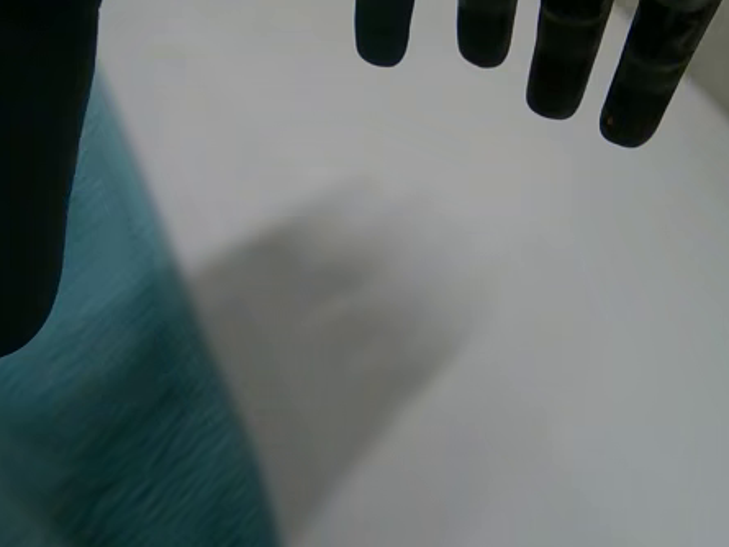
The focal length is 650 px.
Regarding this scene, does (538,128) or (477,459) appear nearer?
(477,459)

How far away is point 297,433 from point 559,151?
0.28m

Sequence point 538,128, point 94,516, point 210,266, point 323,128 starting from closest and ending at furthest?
point 94,516 < point 210,266 < point 323,128 < point 538,128

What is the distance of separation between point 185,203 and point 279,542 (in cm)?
12.9

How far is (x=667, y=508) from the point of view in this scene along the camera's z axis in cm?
28.9

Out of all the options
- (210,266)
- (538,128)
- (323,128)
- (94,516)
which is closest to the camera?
(94,516)

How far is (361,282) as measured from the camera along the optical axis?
272mm

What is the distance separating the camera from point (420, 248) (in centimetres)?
30.1

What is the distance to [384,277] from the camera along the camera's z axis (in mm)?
280

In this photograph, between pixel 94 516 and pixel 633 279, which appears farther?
pixel 633 279

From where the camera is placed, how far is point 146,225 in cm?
23.3

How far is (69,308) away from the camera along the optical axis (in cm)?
20.1

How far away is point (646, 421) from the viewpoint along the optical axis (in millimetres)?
313

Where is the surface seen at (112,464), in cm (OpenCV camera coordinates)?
(-7.2, 5.5, 18.2)

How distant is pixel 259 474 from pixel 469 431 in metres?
0.09

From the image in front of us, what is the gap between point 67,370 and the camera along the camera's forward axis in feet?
0.62

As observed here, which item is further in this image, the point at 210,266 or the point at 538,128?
the point at 538,128

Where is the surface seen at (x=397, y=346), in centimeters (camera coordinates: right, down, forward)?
(1.3, 3.0, 26.1)

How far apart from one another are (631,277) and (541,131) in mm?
113

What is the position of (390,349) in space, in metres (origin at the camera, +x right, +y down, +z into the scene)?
(0.010, 0.031, 0.259)

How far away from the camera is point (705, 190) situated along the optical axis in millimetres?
521

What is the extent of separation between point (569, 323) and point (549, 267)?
0.03 metres

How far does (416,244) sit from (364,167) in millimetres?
46
